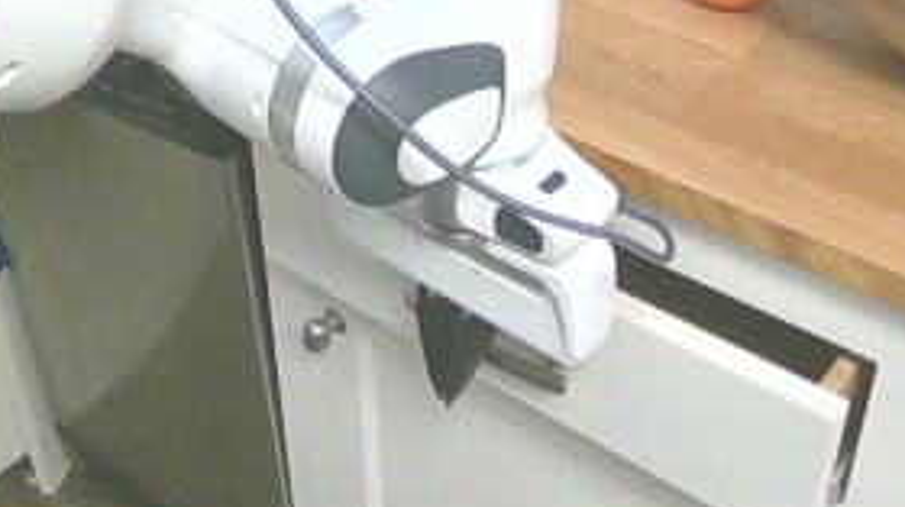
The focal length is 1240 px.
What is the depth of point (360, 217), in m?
0.799
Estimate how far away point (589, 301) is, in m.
0.689
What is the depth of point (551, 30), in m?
0.654
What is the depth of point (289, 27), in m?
0.609
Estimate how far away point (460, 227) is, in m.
0.718
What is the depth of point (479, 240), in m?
0.730
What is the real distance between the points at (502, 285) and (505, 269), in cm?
1.2
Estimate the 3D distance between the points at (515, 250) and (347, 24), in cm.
17.7
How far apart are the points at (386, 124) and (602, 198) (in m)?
0.169
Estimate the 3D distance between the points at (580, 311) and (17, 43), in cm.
38.3
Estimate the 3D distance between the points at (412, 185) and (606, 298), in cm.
16.6
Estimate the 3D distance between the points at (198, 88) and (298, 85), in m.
0.078
